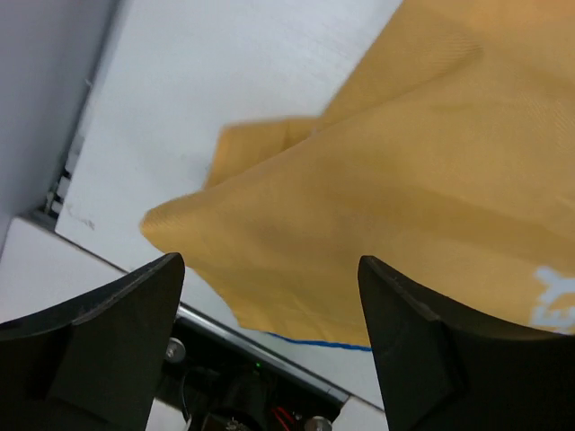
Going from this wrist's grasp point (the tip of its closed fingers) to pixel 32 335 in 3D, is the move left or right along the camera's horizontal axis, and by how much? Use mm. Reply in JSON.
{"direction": "left", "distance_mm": 40}

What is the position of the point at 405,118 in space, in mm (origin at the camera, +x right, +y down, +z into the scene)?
(90, -75, 257)

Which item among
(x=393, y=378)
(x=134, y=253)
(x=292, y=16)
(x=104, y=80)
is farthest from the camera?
(x=134, y=253)

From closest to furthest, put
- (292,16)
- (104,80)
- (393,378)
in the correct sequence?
(393,378) → (292,16) → (104,80)

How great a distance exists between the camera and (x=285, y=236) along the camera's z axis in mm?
272

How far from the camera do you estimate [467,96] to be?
0.251 meters

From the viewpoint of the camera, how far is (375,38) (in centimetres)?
26.2

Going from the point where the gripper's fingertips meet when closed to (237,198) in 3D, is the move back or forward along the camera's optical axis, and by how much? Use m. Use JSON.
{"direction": "forward", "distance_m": 0.119}

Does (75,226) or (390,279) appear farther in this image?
(75,226)

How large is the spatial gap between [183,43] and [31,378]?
27.9 centimetres

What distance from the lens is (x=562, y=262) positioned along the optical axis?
27.9 centimetres

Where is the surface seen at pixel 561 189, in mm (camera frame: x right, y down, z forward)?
(206, -23, 257)

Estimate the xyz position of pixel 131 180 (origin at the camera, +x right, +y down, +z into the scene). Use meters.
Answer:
(-0.140, -0.038, 0.321)

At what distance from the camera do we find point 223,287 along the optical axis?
0.315m

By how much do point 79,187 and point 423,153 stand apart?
1.009 feet

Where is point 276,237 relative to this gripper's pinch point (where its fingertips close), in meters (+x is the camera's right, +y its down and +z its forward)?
(0.000, -0.004, 0.122)

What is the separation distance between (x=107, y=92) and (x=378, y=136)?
0.232 metres

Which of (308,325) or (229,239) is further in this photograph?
(308,325)

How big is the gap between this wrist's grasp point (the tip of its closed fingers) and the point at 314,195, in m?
0.127

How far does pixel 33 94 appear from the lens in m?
0.290

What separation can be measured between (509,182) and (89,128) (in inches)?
13.94

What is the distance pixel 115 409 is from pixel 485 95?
0.284 metres

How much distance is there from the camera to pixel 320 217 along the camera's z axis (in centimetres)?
26.9

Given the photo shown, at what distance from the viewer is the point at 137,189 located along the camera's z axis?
32.3cm

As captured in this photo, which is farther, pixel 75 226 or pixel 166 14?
pixel 75 226

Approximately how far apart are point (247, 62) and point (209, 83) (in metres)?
0.036

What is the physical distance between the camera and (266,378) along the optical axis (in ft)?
1.189
